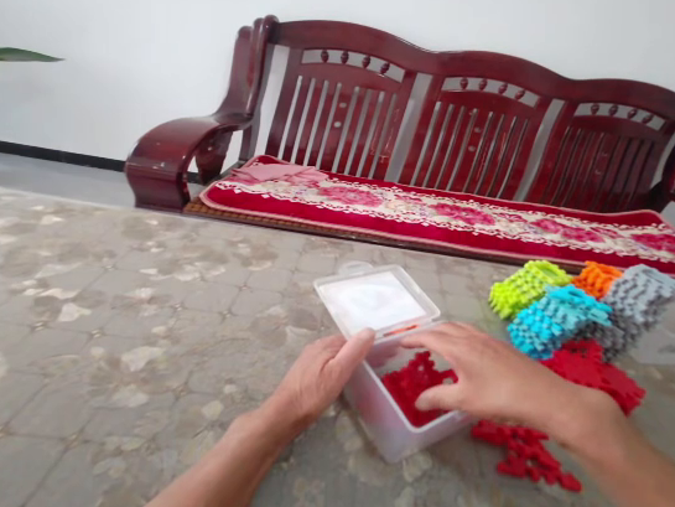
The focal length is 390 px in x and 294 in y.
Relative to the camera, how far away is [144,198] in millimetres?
965

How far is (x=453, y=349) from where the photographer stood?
0.36m

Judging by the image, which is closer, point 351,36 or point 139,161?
point 139,161

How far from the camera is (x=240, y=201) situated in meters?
1.00

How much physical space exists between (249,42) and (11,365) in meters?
1.20

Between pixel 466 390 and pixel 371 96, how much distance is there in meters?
1.23

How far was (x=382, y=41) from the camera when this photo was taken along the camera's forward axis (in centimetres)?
110.5

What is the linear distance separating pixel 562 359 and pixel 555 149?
1189 mm

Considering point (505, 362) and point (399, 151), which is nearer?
point (505, 362)

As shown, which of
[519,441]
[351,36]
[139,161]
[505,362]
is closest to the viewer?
[505,362]

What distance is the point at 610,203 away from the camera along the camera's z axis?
1.45 m

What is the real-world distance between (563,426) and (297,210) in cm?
80.8

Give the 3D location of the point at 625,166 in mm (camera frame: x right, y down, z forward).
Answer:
(1122, -433, 1359)

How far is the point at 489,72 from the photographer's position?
115.2 cm

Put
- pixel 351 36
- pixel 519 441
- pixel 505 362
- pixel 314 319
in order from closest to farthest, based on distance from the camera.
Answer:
1. pixel 505 362
2. pixel 519 441
3. pixel 314 319
4. pixel 351 36

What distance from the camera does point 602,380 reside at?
18.19 inches

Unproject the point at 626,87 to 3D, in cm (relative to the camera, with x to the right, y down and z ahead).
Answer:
(100.8, -75.4, 113.7)

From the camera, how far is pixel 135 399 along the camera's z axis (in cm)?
42.2

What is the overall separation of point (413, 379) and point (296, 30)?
1314mm

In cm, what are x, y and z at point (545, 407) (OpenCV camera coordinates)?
(15.1, 14.4, 30.4)

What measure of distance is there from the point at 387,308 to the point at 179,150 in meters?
0.71

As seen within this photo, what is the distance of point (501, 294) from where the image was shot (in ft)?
1.91

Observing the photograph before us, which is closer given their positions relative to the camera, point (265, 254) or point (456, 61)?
point (265, 254)
